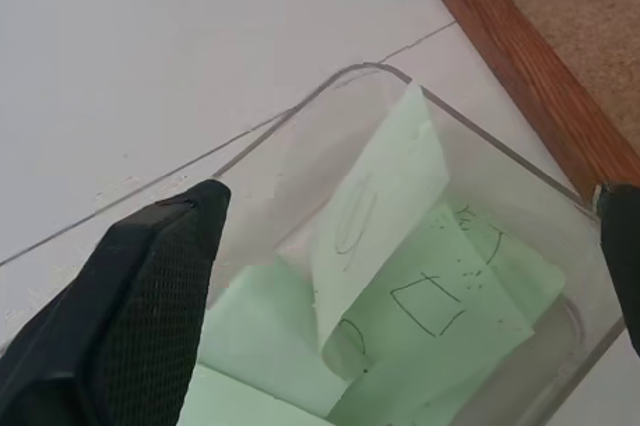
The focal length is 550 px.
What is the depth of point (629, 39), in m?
0.213
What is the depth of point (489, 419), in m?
0.158
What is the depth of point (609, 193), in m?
0.096
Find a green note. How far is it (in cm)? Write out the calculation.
Location: (259, 331)
Edge pixels: (259, 388), (307, 282)
Apparent size = sqrt((307 - 259)**2 + (388 - 282)**2) = 116 px
Real size ~ 3.3 cm
Distance from the camera = focal length * real size / apparent size = 550 * 3.3 / 116 = 15.6 cm
